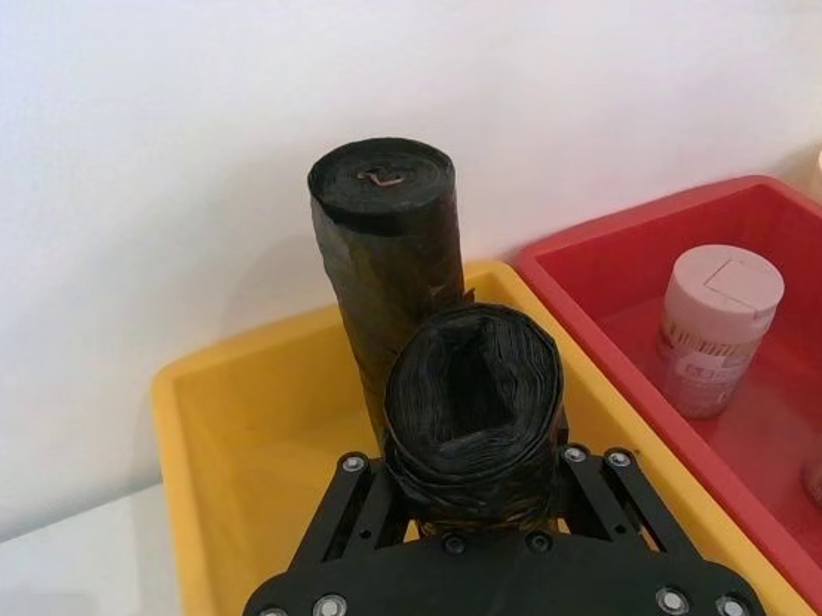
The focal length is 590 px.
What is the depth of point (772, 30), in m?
0.31
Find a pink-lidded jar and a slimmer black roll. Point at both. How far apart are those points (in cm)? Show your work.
Pink-lidded jar: pixel (724, 290), depth ≈ 27.1 cm
Slimmer black roll: pixel (382, 192), depth ≈ 18.3 cm
Offset in the image plane ≈ 14.8 cm
Depth offset = 27.1 - 18.3 = 8.8 cm
Straight-line distance = sqrt(offset in the image plane^2 + depth offset^2) = sqrt(14.8^2 + 8.8^2) = 17.2 cm
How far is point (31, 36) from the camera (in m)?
0.16
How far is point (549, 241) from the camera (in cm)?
31.9
